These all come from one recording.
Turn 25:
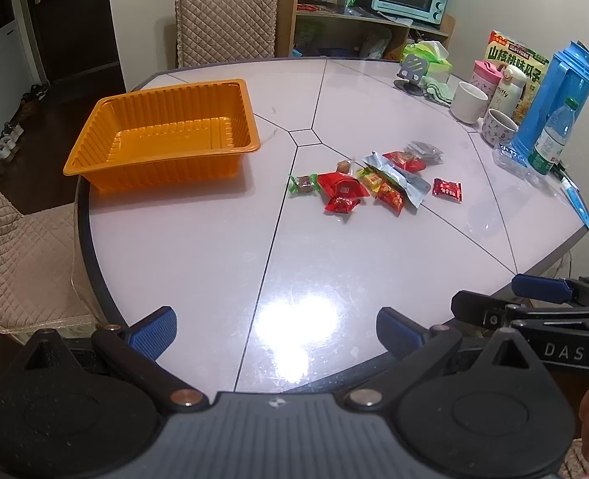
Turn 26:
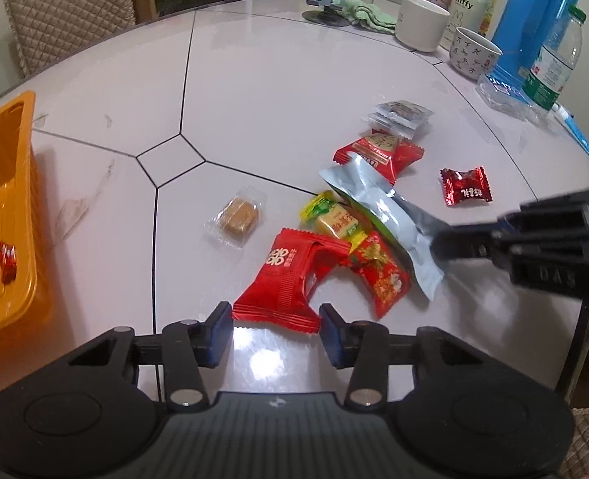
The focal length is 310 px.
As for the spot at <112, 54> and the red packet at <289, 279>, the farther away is the spot at <112, 54>.
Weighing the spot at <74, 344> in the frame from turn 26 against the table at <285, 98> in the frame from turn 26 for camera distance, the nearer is the spot at <74, 344> in the frame from turn 26.
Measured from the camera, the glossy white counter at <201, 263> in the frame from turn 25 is 347 millimeters away.
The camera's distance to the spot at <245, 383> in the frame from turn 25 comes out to 275 millimeters.
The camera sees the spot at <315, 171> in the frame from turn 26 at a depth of 239 millimeters.
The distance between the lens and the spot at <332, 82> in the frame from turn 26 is 317 millimeters.
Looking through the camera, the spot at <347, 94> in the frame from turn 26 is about 306 millimeters away.
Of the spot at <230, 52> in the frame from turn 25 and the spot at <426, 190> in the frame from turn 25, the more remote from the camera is the spot at <230, 52> in the frame from turn 25.
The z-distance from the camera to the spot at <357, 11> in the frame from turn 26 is 409 millimeters.
